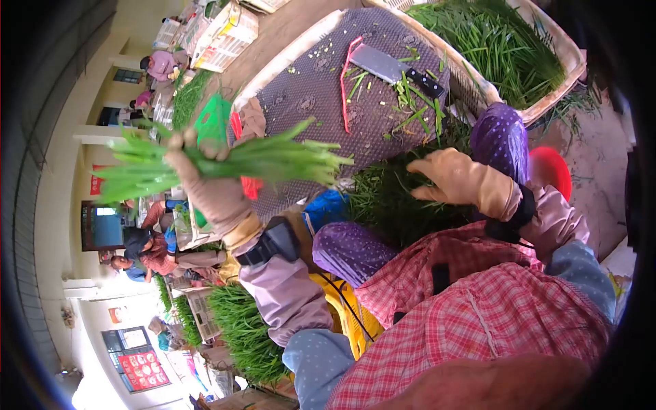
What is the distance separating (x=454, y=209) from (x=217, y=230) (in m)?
0.55

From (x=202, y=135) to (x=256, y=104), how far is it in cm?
74.2

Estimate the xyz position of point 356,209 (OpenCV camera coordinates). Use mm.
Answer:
(145, 39, 850)

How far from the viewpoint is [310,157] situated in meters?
0.31

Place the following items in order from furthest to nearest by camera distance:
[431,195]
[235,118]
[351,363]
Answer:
[235,118] > [431,195] > [351,363]

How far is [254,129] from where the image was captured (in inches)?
24.95

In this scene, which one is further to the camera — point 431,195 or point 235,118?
point 235,118

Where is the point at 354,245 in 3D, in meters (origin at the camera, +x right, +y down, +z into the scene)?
(0.076, 0.104, 0.467)

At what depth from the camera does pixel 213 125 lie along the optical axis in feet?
3.88

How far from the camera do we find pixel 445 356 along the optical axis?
0.397 feet

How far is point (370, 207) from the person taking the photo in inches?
29.14

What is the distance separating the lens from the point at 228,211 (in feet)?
0.83

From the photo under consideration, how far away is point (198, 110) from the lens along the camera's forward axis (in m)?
1.96

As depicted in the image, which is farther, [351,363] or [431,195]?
[431,195]

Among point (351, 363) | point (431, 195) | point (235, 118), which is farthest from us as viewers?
point (235, 118)

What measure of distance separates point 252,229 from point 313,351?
0.19 m

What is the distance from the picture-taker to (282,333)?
261 millimetres

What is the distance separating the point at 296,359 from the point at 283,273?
5.13 inches

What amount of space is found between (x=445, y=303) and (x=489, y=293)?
0.07m

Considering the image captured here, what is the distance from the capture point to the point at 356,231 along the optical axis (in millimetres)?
504

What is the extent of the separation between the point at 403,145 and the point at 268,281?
1.227 feet

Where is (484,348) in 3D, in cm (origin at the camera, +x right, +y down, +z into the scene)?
(13.9, 12.7, 10.2)
